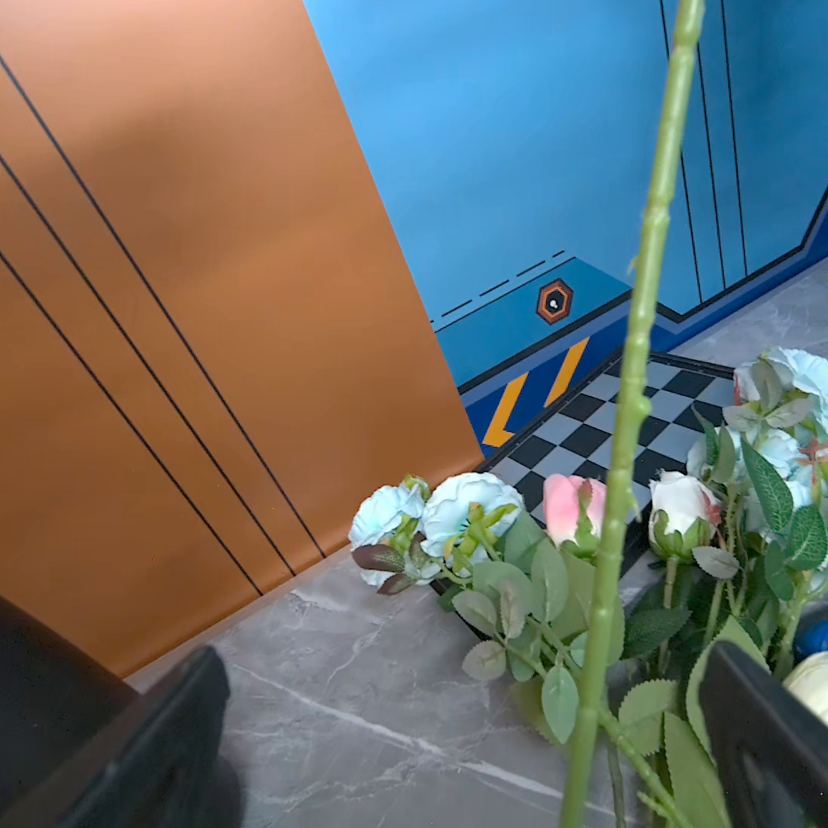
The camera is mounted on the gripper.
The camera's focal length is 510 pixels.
best vertical move in the frame to get closer to the black vase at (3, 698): down
Carrying the black-and-white chequered board at (566, 443) to the black vase means a horizontal move to the left in the frame.
the black-and-white chequered board at (566, 443) is the destination; in depth from the camera, the black vase goes farther
Considering only the image's vertical axis, the way the black-and-white chequered board at (566, 443) lies from the black vase is up.
